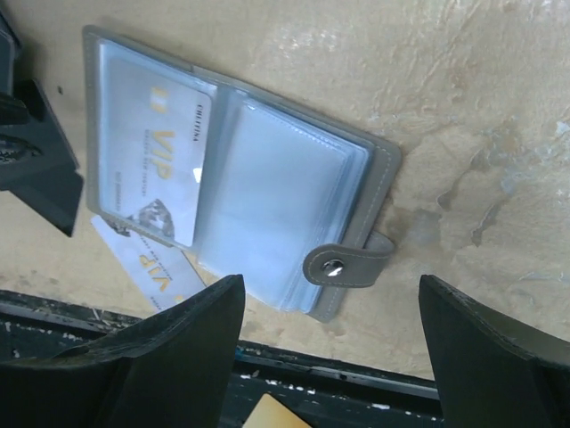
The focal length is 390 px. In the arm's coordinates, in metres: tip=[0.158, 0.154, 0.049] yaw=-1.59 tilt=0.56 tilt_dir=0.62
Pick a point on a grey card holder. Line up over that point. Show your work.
Grey card holder: at (242, 178)
Spot straight below the gripper: (342, 270)
Offset right in the picture ≈ -0.055 m
Offset up in the picture ≈ 0.030 m
Picture right, in the arm's axes = (cos(yaw), sin(yaw)) = (cos(-1.59), sin(-1.59)) = (-0.019, -1.000)
Picture up, in the arm's axes = (-sin(yaw), cos(yaw)) = (1.000, -0.019)
Move = offset right × picture right + offset up × picture up = -0.055 × (-0.019, -1.000) + 0.030 × (1.000, -0.019) = (0.031, 0.054) m
New position = tip + move = (0.158, 0.154) + (0.031, 0.054) = (0.189, 0.208) m
Length of the move = √(0.031² + 0.054²) = 0.062 m
Lined up before moving (within 0.02 m)? 0.062 ≥ 0.02, so no
